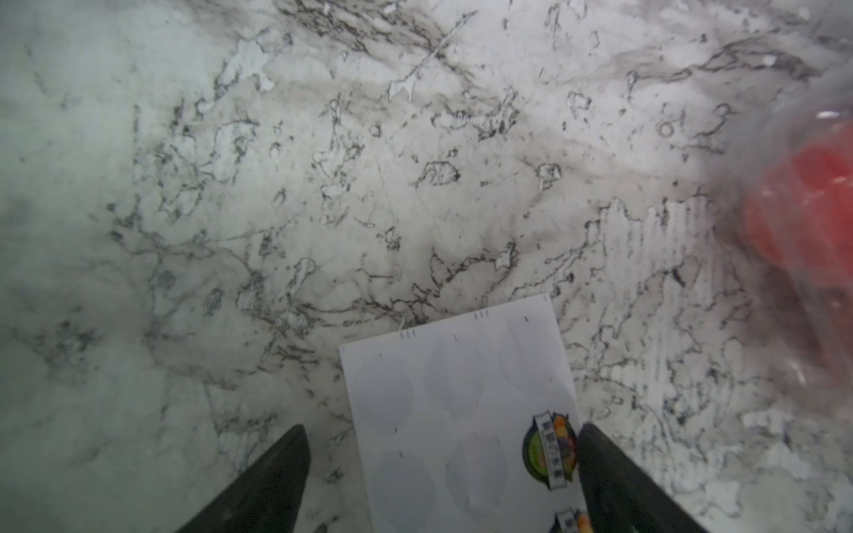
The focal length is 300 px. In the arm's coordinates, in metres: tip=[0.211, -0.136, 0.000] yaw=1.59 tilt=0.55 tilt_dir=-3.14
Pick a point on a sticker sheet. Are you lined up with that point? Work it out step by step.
Sticker sheet: pixel (460, 387)
Where the gripper would land: (436, 440)
Offset right in the picture ≈ 0.008 m
Offset up in the picture ≈ 0.017 m
Picture right, in the arm's axes = (cos(yaw), sin(yaw)) = (cos(1.59), sin(1.59)) = (-0.019, 1.000)
Picture up, in the arm's axes = (-sin(yaw), cos(yaw)) = (-1.000, -0.019)
Move = offset right * picture right + offset up * picture up = 0.008 * (-0.019, 1.000) + 0.017 * (-1.000, -0.019) = (-0.017, 0.008) m
New position = tip + move = (0.211, -0.136) + (-0.017, 0.008) = (0.194, -0.128) m
Distance to move = sqrt((-0.017)^2 + 0.008^2) = 0.019 m
Lined up (within 0.02 m)? 0.019 < 0.02, so yes
